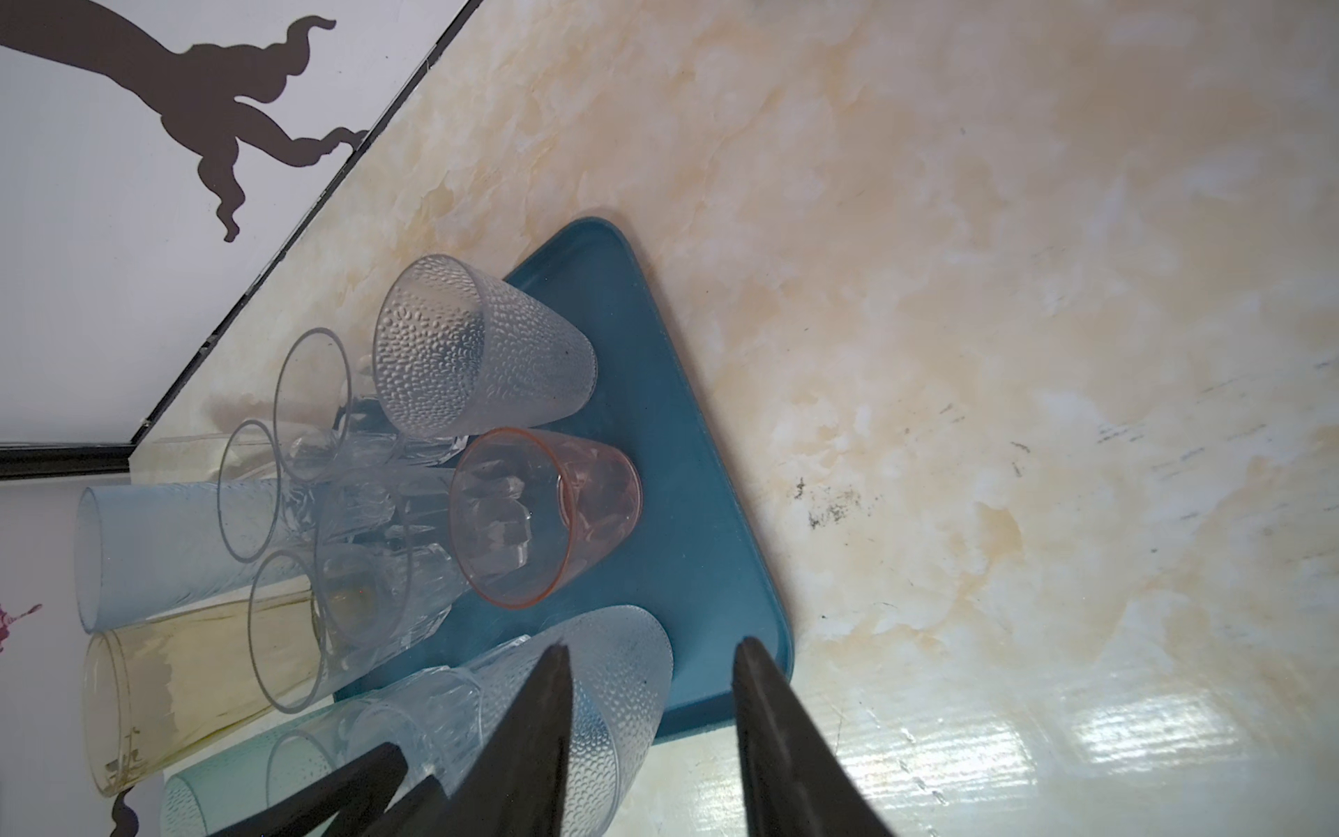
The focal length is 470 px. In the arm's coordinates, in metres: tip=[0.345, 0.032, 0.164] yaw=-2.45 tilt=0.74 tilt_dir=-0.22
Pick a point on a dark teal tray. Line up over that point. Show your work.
Dark teal tray: at (685, 568)
Going straight down, the gripper lands at: (809, 548)
Offset right in the image ≈ -0.065 m
Offset up in the image ≈ -0.016 m
Image right, in the arm's axes = (cos(yaw), sin(yaw)) = (cos(-2.45), sin(-2.45)) = (-0.770, -0.638)
Image up, in the arm's axes = (-sin(yaw), cos(yaw)) = (0.638, -0.770)
Move = offset right × image right + offset up × image up = -0.065 × (-0.770, -0.638) + (-0.016) × (0.638, -0.770) = (0.040, 0.054) m
Target = tip + move = (0.345, 0.032) + (0.040, 0.054) = (0.385, 0.086) m
Length of the move = √(0.040² + 0.054²) = 0.067 m
Lined up to begin with (within 0.02 m)? 0.067 ≥ 0.02, so no
